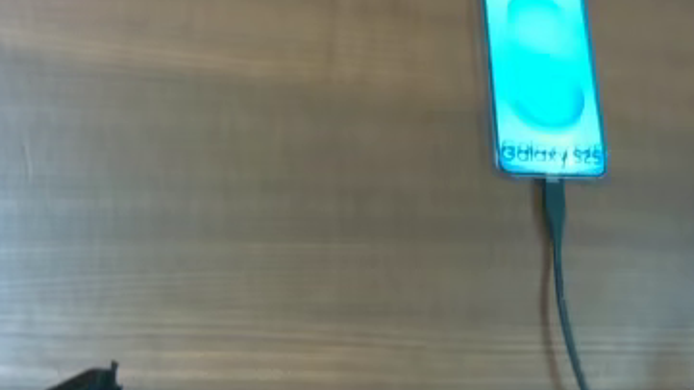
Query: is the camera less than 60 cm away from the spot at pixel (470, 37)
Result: yes
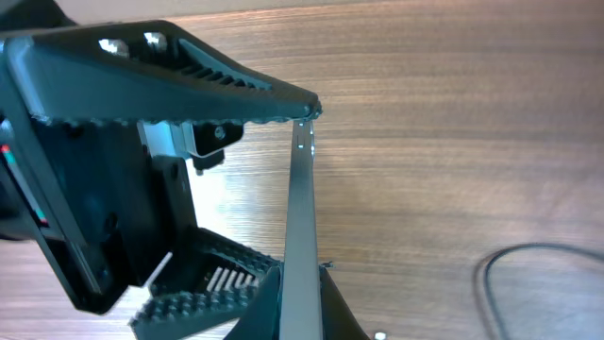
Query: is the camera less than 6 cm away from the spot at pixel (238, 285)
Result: no
